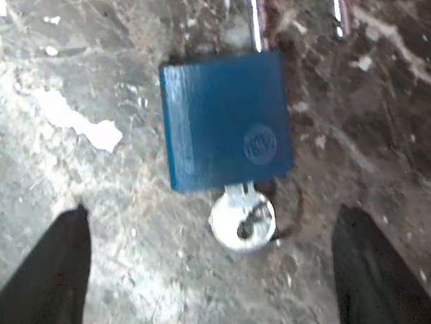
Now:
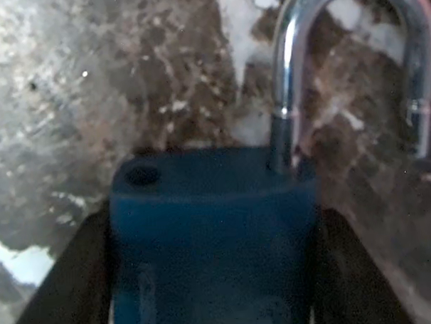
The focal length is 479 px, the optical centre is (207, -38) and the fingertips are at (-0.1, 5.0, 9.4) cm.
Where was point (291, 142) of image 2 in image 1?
[259, 34]
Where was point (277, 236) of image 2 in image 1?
[251, 83]
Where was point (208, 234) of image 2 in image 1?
[210, 82]
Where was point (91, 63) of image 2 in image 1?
out of view
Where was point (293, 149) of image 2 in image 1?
[262, 34]
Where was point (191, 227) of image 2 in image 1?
[200, 78]
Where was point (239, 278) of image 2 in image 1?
[239, 113]
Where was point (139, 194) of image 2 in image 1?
[175, 66]
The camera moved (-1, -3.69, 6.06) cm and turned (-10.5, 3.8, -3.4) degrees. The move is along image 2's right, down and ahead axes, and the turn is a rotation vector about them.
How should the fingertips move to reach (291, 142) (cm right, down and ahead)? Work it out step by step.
Match in image 1: (259, 34)
Lens distortion: small
Without the rotation = (259, 34) rotated by (10.5, -3.8, 3.4) degrees = (225, -52)
Disparity in y = -52 − 142 = -194 px
Pixels from centre = -52 − (-38) = -14 px
Depth = (focal length × move down − pixels from centre × move ahead) ÷ disparity = (479 × (-3.69) − (-14) × 6.06) ÷ (-194) = (-1767.51 − (-84.84)) ÷ (-194) = -1682.67 ÷ (-194) = 8.7 cm
Right of the camera ≈ 1.5 cm
Down from the camera ≈ 3.1 cm
From the fingertips = (right, down, depth) − fingertips = (1.5, 3.1, 8.7) − (-0.1, 5.0, 9.4) = (1.6, -1.9, -0.7) cm
Is that point where the fingertips would close? no
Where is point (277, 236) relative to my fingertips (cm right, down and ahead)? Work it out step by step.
Match in image 1: (251, 83)
Lens distortion: small
Without the rotation = (251, 83) rotated by (10.5, -3.8, 3.4) degrees = (214, -6)
Disparity in y = -6 − 236 = -242 px
Pixels from centre = -6 − (-38) = 32 px
Depth = (focal length × move down − pixels from centre × move ahead) ÷ disparity = (479 × (-3.69) − 32 × 6.06) ÷ (-242) = (-1767.51 − 193.92) ÷ (-242) = -1961.43 ÷ (-242) = 8.1 cm
Right of the camera ≈ 1.2 cm
Down from the camera ≈ 4.3 cm
From the fingertips = (right, down, depth) − fingertips = (1.2, 4.3, 8.1) − (-0.1, 5.0, 9.4) = (1.3, -0.7, -1.3) cm
Is that point where the fingertips would close? maybe
